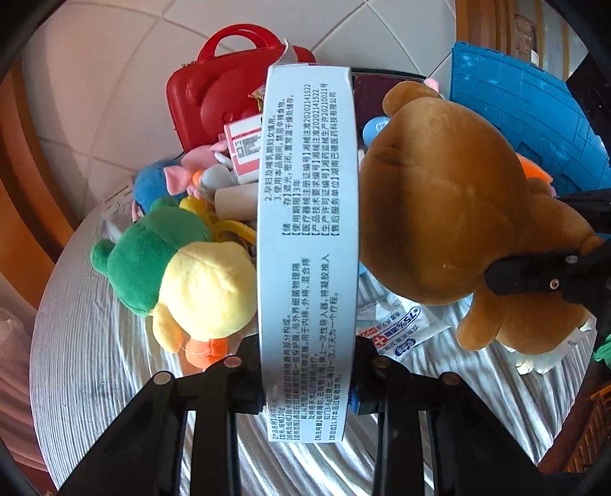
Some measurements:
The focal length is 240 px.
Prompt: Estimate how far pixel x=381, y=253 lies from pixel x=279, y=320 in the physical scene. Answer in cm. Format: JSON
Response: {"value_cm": 7.0}

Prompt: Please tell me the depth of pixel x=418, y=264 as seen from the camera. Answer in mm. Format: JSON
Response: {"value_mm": 104}

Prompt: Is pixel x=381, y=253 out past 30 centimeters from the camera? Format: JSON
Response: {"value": false}

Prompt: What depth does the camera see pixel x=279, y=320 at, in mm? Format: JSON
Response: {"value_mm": 69}

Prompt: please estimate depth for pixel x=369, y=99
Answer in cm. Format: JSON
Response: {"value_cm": 23.3}

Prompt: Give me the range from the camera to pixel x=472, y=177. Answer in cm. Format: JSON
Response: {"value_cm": 8.2}

